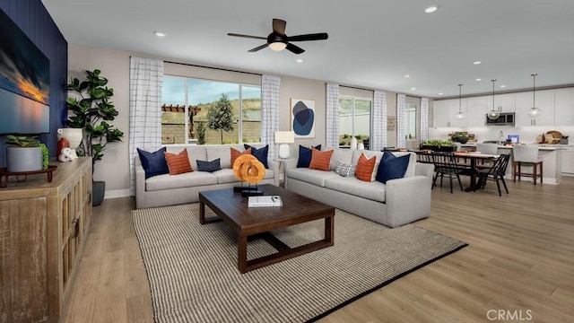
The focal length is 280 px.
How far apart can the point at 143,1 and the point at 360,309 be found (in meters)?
3.58

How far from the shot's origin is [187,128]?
5527mm

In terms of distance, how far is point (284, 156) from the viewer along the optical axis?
581cm

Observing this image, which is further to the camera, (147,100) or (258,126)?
(258,126)

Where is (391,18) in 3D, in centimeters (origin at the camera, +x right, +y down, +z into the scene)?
(129, -176, 341)

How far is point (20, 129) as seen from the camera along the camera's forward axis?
223 cm

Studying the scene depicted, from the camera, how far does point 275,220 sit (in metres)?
2.34

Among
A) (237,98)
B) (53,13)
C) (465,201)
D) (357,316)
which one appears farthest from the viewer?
(237,98)

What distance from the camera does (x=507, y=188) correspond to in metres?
5.51

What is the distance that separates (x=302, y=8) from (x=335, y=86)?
4382mm

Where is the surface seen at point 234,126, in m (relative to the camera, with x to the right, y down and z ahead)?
(-1.15, -0.75, 6.05)

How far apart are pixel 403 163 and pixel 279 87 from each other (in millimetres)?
3731

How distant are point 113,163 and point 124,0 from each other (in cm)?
285

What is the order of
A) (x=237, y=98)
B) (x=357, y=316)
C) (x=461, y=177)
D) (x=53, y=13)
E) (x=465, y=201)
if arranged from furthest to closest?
(x=461, y=177) → (x=237, y=98) → (x=465, y=201) → (x=53, y=13) → (x=357, y=316)

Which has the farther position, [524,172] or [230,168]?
[524,172]

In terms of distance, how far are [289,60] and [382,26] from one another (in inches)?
79.1

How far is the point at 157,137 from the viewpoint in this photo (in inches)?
198

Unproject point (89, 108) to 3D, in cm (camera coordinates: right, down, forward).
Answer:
(-311, -84, 436)

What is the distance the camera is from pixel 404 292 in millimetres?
1992

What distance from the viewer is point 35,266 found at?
152cm

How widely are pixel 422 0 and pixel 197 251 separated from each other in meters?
3.46

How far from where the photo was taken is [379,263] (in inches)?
95.2

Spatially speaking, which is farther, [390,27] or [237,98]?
[237,98]
